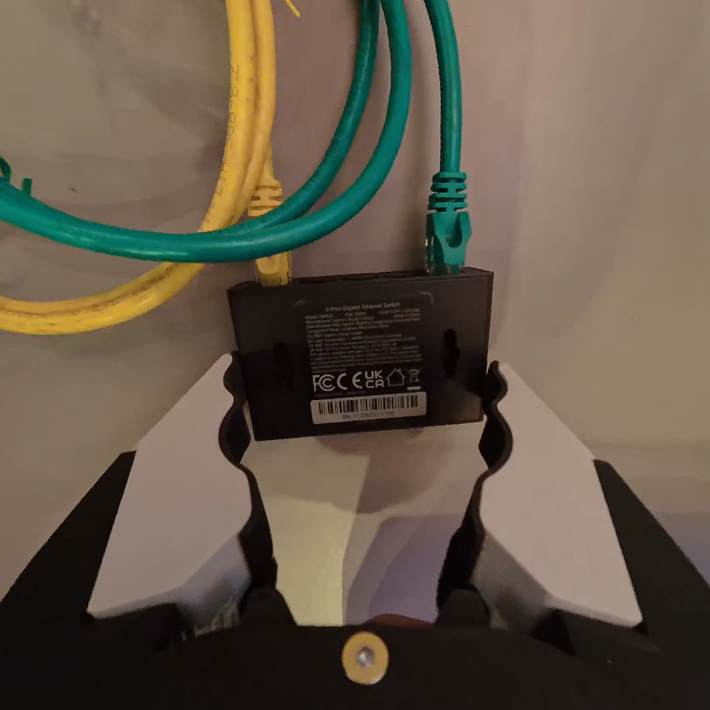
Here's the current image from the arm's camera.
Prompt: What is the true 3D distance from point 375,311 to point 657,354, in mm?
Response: 123 mm

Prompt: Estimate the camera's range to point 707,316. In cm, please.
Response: 15.3 cm

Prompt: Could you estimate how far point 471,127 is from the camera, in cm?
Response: 14.0 cm

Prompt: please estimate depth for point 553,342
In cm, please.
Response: 15.4 cm

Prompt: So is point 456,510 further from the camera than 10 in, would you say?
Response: no

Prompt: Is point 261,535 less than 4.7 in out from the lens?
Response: yes

